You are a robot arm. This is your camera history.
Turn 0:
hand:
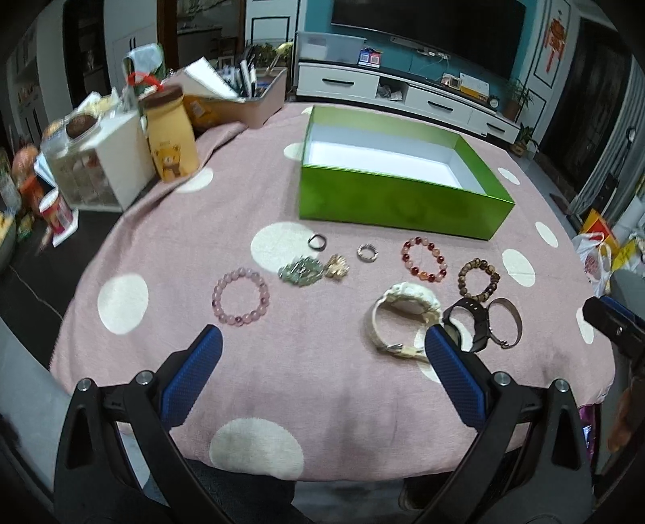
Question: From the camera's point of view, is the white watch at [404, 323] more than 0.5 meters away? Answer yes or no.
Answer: no

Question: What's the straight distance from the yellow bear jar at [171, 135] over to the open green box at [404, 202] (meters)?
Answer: 0.315 meters

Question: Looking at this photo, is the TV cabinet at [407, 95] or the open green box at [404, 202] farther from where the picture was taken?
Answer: the TV cabinet

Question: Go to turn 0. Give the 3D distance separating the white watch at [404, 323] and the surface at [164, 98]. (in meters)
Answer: 0.385 meters

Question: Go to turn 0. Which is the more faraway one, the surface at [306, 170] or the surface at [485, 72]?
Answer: the surface at [485, 72]

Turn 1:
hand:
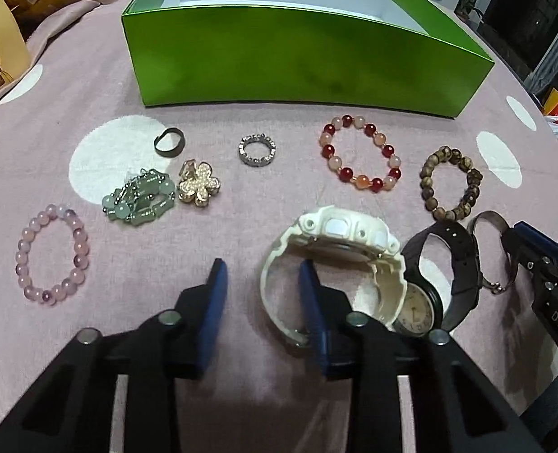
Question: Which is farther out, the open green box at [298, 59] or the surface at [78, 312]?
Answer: the open green box at [298, 59]

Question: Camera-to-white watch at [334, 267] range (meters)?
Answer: 0.140 meters

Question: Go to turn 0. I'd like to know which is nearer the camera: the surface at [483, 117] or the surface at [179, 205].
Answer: the surface at [179, 205]

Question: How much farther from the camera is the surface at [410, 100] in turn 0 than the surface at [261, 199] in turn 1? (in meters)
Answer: 1.417 meters

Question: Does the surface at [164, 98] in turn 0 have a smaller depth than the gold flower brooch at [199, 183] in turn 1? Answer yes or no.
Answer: no

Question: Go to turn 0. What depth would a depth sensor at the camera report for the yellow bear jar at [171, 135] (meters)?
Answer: 0.265 meters

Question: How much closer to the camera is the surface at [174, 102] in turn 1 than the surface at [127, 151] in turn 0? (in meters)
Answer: 0.080 meters

